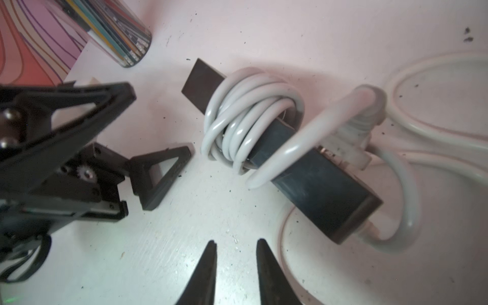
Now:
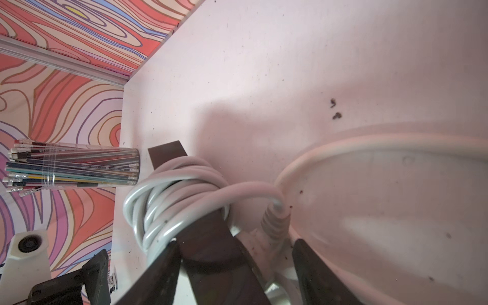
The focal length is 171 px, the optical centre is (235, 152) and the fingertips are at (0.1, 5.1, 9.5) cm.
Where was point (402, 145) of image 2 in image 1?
out of view
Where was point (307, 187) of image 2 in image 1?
[425, 82]
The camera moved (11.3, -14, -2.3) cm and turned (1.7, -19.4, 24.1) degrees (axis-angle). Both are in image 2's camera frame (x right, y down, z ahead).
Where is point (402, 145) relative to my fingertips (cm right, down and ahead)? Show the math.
Match in image 1: out of view, so can't triangulate
Estimated depth ≈ 8.0 cm
Right of the camera = (x - centre x) × depth / focal length = (402 - 235) × 8.0 / 171 = 7.8 cm
Down from the camera = (y - centre y) × depth / focal length = (145 - 152) × 8.0 / 171 = -0.3 cm
Offset = (right, down, depth) - fingertips = (7.8, -0.3, 8.0) - (0.1, 5.1, 9.5) = (7.7, -5.4, -1.5) cm
Between the fingers? no
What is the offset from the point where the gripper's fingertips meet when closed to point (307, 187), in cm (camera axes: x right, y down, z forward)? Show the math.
Match in image 1: (425, 82)
Lens distortion: small
With the camera's turn undone = (425, 82) rotated by (-1.7, 19.4, -24.1) degrees = (538, -82)
Disparity in y = -82 - 187 = -269 px
Pixels from centre = -82 - 152 = -234 px
Depth = (focal length × move down - pixels from centre × move ahead) / disparity = (171 × (-14) - (-234) × (-2.3)) / (-269) = (-2394 - 538.2) / (-269) = -2932.2 / (-269) = 10.9 cm
Right of the camera = (x - centre x) × depth / focal length = (307 - 235) × 10.9 / 171 = 4.6 cm
Down from the camera = (y - centre y) × depth / focal length = (187 - 152) × 10.9 / 171 = 2.2 cm
Offset = (right, down, depth) - fingertips = (4.6, 2.2, 10.9) - (0.1, 5.1, 9.5) = (4.5, -2.9, 1.4) cm
Between the fingers? no
